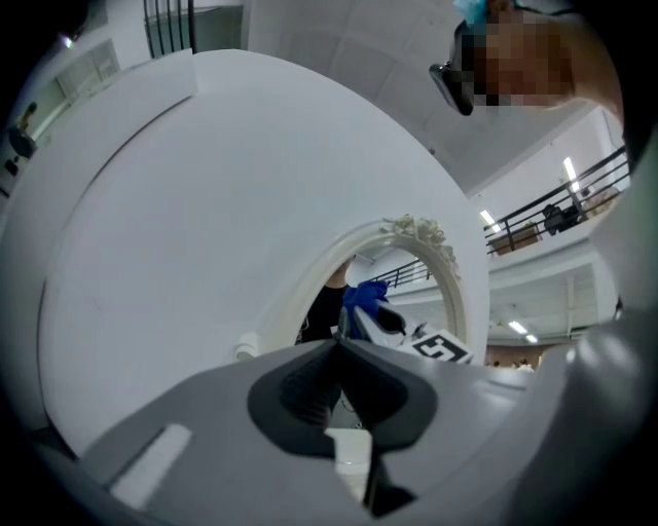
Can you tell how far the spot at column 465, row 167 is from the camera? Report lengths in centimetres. 266.0 cm from the camera.
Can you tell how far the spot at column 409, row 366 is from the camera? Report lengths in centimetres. 6.4 cm from the camera.
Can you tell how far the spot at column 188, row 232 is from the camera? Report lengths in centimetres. 25.2 cm from the camera.
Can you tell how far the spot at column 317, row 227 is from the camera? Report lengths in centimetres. 32.8 cm from the camera.
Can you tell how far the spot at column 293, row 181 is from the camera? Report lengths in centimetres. 34.9 cm from the camera.
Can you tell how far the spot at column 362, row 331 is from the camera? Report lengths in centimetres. 23.9 cm from the camera.
